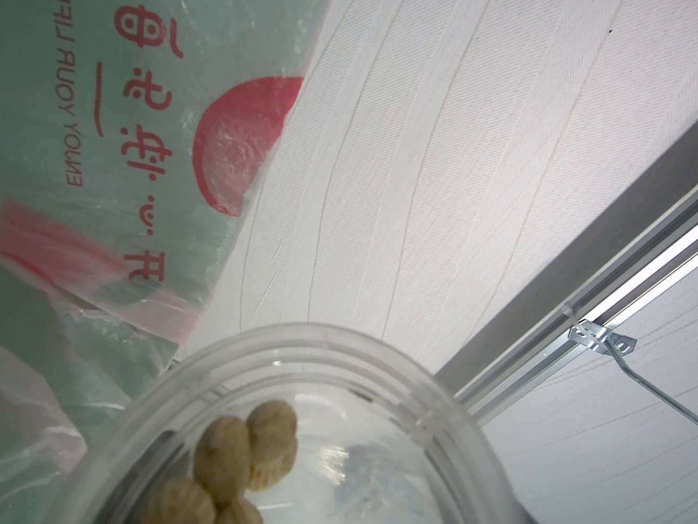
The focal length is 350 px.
distance camera to the spot at pixel 656,77: 32.6 cm
camera proximity the spot at pixel 601,232 vs the spot at pixel 209,155: The spot at pixel 209,155
nearer the camera, the spot at pixel 339,296 or the spot at pixel 380,31: The spot at pixel 380,31
estimated depth of the spot at pixel 387,48: 35.1 cm
depth of the spot at pixel 502,187: 38.9 cm
point-to-point distance the spot at pixel 387,48–the spot at pixel 209,155: 28.4 cm
